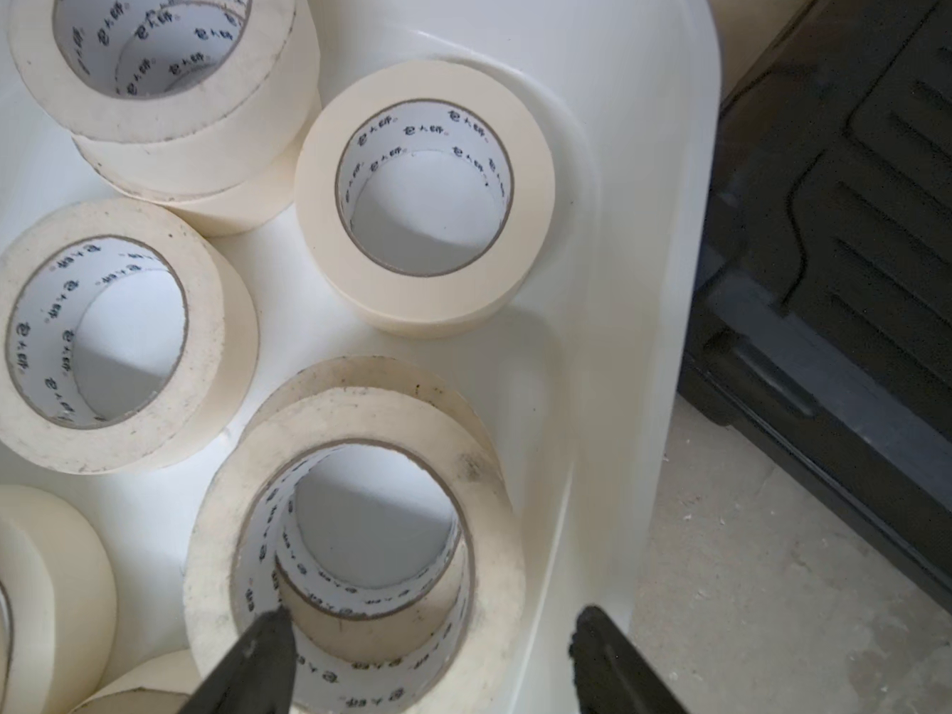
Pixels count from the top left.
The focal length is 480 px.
Q: How long is a straight line from the fingertips to the top cream-beige masking tape roll at <161, 34>? Reply in plain English.
A: Estimated at 28.3 cm.
